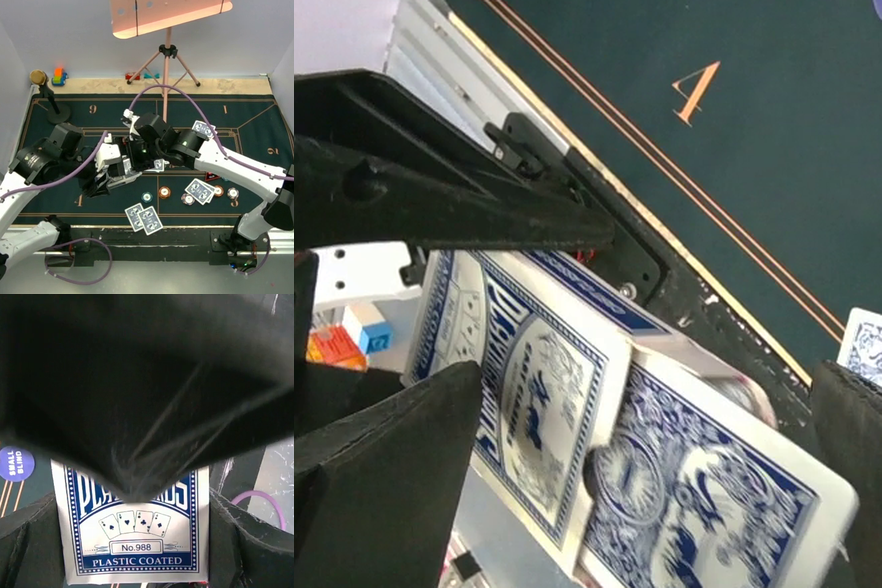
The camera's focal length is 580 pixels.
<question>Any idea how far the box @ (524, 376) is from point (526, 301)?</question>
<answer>19 mm.</answer>
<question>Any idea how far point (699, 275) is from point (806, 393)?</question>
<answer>107 mm.</answer>
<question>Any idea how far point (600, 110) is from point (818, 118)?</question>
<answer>171 mm.</answer>
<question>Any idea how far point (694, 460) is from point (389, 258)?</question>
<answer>284 mm.</answer>
